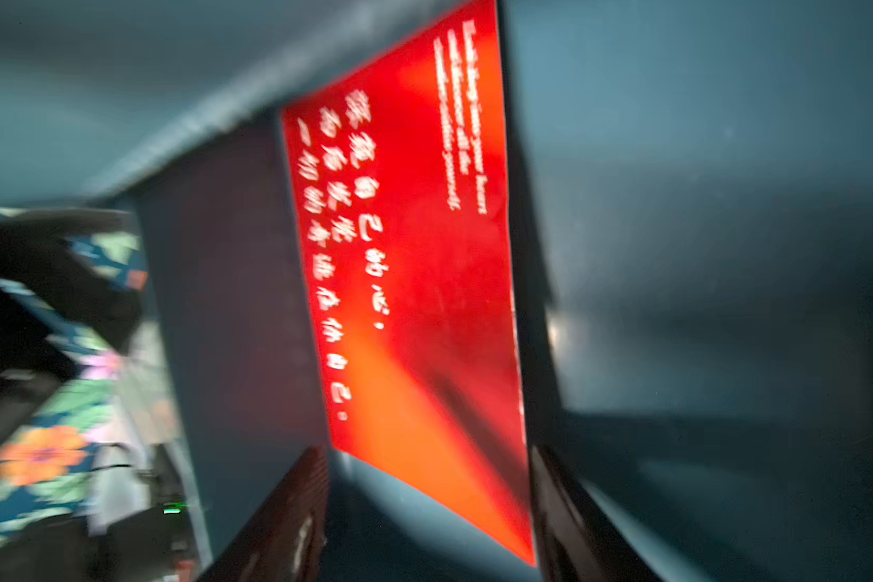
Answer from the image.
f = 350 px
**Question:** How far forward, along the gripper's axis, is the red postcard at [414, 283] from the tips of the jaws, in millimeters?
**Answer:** about 35 millimeters

